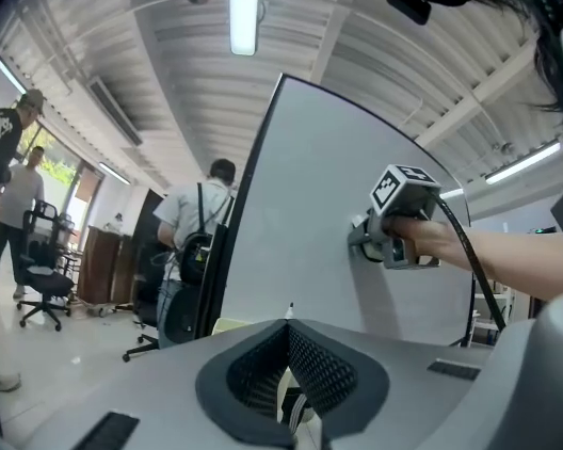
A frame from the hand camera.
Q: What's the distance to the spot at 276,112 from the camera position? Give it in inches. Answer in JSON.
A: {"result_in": 15.9}
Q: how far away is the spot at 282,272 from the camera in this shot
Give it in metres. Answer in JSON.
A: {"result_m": 0.299}
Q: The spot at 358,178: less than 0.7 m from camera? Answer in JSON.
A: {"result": true}
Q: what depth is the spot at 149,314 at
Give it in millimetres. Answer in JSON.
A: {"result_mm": 908}
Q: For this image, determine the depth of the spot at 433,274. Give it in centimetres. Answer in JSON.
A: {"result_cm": 40.3}
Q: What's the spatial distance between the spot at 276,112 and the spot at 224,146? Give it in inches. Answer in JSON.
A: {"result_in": 104.6}
